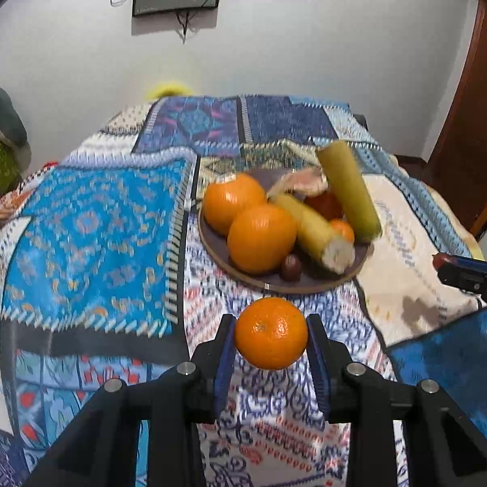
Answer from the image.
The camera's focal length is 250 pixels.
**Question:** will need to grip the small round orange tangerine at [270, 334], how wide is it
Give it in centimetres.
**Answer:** roughly 3.2 cm

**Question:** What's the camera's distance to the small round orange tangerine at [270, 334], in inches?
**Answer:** roughly 3.9 in

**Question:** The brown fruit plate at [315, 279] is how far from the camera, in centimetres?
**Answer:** roughly 23.6 cm

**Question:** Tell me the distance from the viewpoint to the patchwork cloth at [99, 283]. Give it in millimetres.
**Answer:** roughly 197 mm

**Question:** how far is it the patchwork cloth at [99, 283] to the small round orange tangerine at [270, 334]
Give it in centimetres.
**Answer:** roughly 19.2 cm

